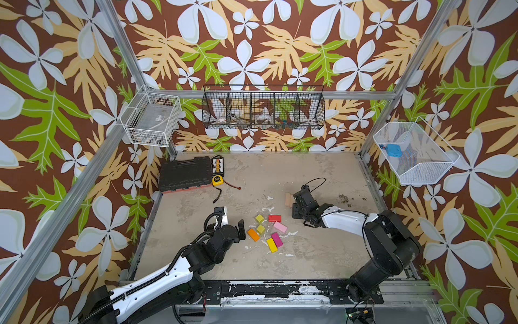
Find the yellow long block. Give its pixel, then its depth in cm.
(272, 245), 86.7 cm
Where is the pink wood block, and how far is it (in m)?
(277, 225), 0.921 m
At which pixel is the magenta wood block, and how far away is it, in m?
(278, 242), 0.879 m
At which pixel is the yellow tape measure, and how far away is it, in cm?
(217, 180), 106.7 cm
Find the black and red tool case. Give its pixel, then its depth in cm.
(175, 174), 107.1 cm
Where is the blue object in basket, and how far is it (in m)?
(392, 149), 0.876 m
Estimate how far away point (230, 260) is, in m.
0.839
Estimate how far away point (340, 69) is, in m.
0.871
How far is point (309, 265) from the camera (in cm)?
82.5
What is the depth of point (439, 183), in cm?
72.8
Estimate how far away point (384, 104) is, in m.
1.011
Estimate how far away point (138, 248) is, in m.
0.912
